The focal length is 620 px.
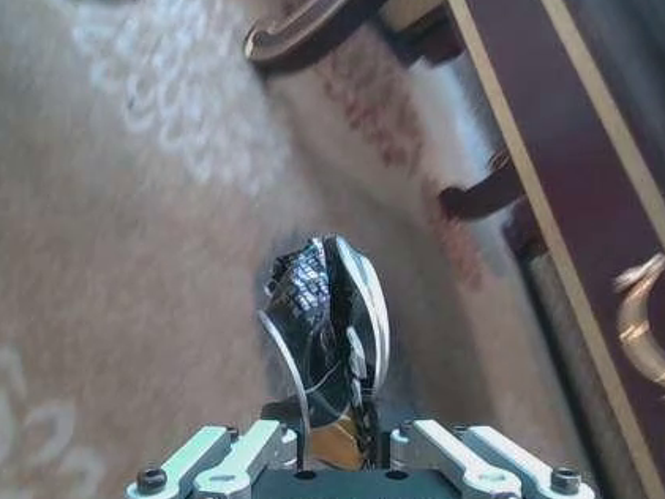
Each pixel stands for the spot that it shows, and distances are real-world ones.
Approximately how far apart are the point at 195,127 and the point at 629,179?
1.585 ft

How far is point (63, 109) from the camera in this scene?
58.1 cm

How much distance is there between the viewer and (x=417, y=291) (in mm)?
1142

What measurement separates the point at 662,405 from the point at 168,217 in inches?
19.36

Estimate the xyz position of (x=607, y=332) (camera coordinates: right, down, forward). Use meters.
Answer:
(0.246, 0.075, 0.562)

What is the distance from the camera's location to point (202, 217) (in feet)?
2.278

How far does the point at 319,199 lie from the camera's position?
0.964m

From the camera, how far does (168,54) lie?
0.774 metres

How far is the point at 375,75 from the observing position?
59.50 inches

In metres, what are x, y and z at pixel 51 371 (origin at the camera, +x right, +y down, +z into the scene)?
(-0.211, 0.092, 0.451)

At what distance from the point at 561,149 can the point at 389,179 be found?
0.649 metres

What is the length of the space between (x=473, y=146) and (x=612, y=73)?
5.047 feet

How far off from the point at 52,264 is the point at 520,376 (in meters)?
1.212

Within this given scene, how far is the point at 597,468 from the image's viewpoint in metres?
1.622

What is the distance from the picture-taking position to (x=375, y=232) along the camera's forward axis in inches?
42.76

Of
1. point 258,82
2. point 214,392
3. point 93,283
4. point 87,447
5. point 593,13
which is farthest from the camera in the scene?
point 258,82

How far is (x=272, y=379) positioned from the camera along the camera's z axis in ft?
2.208

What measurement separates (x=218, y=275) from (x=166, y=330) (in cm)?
11.5

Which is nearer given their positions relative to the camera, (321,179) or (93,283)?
(93,283)

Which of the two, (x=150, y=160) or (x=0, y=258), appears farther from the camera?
(x=150, y=160)

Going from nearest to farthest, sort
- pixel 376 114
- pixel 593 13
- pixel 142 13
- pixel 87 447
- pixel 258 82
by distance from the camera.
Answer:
pixel 87 447 → pixel 593 13 → pixel 142 13 → pixel 258 82 → pixel 376 114

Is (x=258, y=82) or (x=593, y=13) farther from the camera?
(x=258, y=82)

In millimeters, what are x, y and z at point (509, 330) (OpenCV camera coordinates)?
(436, 202, 1543)
